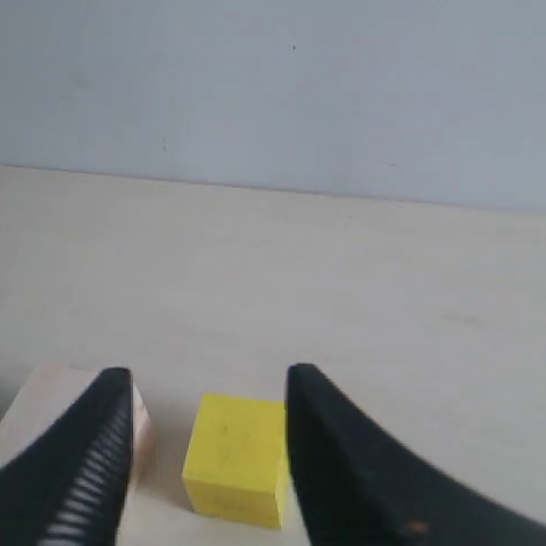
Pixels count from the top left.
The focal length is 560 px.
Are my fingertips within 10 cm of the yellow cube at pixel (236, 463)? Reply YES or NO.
NO
